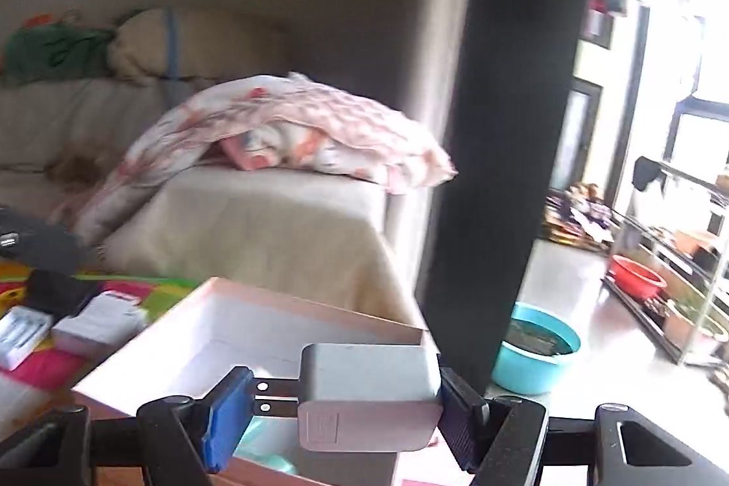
Prompt: From the viewpoint of someone looking back toward the camera, is the white plug charger at [367, 396] right of the white battery charger at [9, 336]?
Response: no

Prompt: If this photo were printed as a transparency, would the open pink box at [139, 363] appear on the left or right when viewed face-up?
Response: left

Prompt: If this photo were mirrored left to right, would the part of the black case at [54, 289] end up on the left half?
Response: no

Prompt: To widen the gap between the white plug charger at [367, 396] and the white battery charger at [9, 336] by moving only the white battery charger at [9, 336], should it be shoved right or left in the image?
Response: left

Prompt: Does hugging the right side of the frame give more or less clearance from the open pink box at [139, 363] than hugging the left side?
Response: more

Prompt: If the rule is 'grab the white battery charger at [9, 336] unless it is closer to the camera than the white plug charger at [367, 396]', should the white battery charger at [9, 336] be grabbed?
Response: yes

